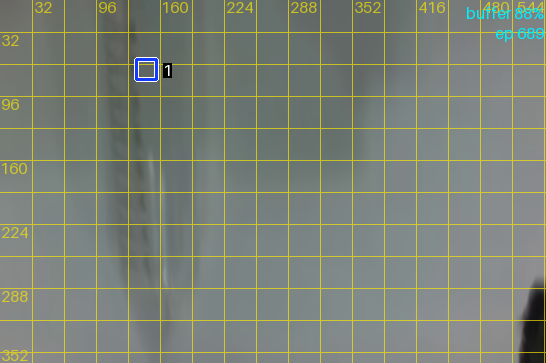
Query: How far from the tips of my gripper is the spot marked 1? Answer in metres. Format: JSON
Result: {"estimate_m": 0.067}
